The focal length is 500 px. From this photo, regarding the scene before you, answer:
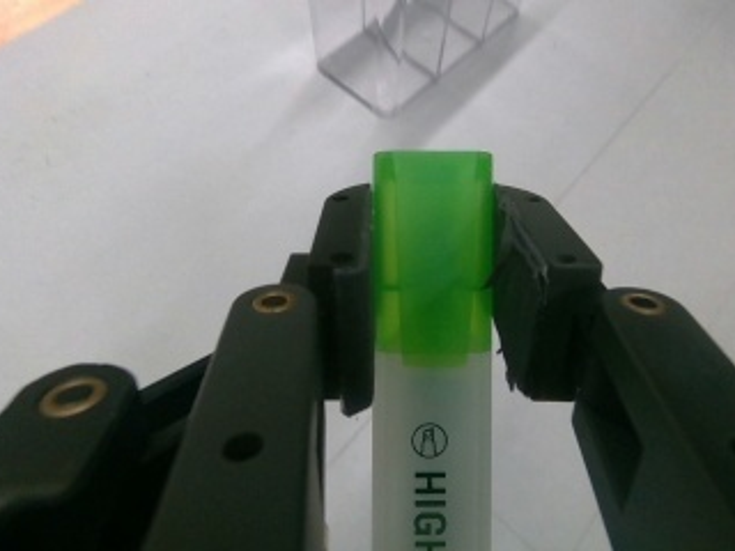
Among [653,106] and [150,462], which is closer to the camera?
[150,462]

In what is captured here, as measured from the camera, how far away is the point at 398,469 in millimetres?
106

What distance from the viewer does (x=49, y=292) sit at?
235 mm

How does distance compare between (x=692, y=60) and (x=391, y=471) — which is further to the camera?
(x=692, y=60)

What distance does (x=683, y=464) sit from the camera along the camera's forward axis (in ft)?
0.173

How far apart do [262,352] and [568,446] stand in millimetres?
178

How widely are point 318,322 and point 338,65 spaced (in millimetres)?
246

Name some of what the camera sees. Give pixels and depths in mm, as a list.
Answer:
- highlighter (430,345): 103 mm

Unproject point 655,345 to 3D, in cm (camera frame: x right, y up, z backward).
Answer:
(4.1, -1.0, -6.8)

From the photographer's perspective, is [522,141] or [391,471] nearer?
[391,471]

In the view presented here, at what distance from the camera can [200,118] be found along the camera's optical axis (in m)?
0.278

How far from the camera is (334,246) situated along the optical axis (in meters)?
0.088

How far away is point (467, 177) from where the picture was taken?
0.100 metres

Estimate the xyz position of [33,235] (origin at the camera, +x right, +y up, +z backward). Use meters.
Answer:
(-0.161, 0.019, -0.248)

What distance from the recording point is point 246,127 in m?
0.276

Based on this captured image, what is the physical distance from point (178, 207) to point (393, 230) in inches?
7.24

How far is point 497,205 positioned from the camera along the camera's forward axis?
103mm

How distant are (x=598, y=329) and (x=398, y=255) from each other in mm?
41
